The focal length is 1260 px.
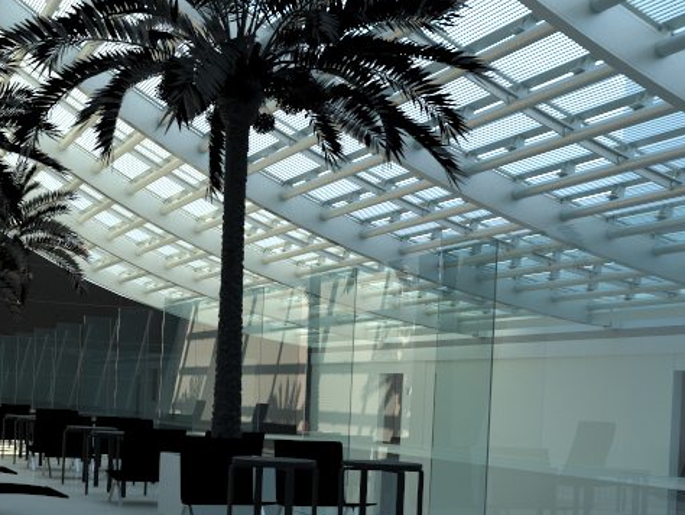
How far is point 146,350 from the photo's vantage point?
68.1 feet

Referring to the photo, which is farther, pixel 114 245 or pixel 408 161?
pixel 114 245

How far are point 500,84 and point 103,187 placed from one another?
1531 centimetres

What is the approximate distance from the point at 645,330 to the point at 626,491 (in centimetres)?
109

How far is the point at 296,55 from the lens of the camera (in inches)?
507

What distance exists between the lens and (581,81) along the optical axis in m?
16.1

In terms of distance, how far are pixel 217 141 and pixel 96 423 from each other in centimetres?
635

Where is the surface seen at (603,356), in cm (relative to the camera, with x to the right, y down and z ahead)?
(183, 70, 892)

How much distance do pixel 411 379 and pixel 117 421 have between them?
26.5ft

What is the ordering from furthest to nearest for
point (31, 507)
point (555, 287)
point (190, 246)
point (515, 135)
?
point (190, 246) → point (515, 135) → point (31, 507) → point (555, 287)

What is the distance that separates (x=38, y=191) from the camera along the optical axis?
3602cm

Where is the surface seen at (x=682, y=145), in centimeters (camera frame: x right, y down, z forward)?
(444, -143, 1701)

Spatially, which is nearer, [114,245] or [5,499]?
[5,499]

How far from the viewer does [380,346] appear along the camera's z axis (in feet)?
40.5

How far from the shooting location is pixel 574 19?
14322 millimetres

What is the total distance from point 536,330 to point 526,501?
1314mm

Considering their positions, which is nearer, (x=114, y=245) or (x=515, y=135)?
(x=515, y=135)

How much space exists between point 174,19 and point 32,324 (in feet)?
101

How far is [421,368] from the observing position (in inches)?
452

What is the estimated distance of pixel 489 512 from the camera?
33.2 feet

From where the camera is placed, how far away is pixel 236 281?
13.1 metres

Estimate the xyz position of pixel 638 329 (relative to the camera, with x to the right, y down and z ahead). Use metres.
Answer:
(1.99, 0.49, 8.59)

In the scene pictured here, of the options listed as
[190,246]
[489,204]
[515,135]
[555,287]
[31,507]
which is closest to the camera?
[555,287]
